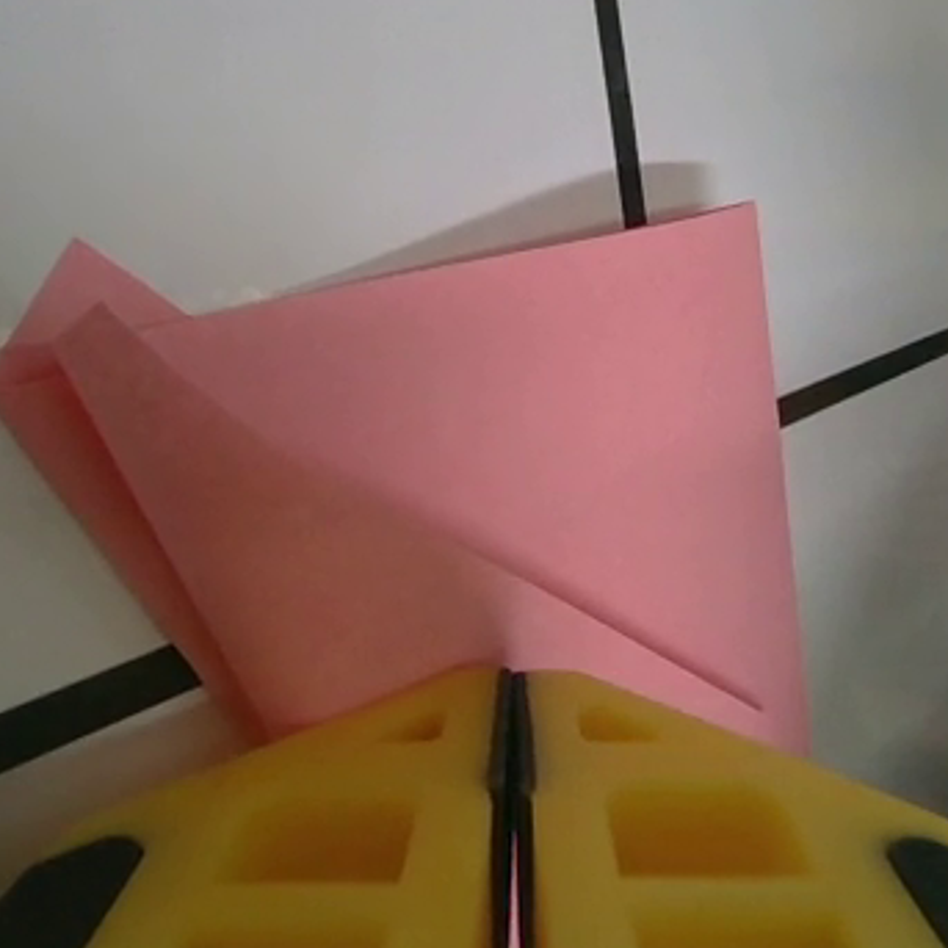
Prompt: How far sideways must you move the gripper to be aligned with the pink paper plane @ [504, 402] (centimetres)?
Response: left 0.1 cm

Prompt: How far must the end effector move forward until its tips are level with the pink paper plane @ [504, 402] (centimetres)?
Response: 2.0 cm

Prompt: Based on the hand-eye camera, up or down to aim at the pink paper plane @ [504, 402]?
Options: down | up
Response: up

